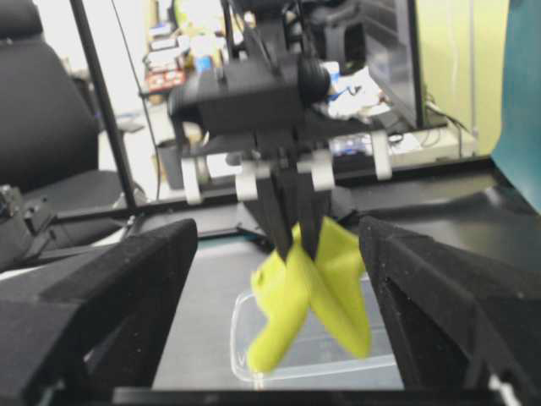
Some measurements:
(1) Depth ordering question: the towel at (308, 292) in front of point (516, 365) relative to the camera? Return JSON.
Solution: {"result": false}
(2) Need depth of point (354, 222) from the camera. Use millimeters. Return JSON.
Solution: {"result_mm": 763}
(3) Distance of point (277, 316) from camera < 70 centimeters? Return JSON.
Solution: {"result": true}
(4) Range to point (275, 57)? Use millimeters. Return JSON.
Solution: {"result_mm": 352}
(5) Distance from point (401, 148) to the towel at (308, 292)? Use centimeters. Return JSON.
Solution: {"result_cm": 88.4}
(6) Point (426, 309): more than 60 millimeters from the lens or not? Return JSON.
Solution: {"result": true}
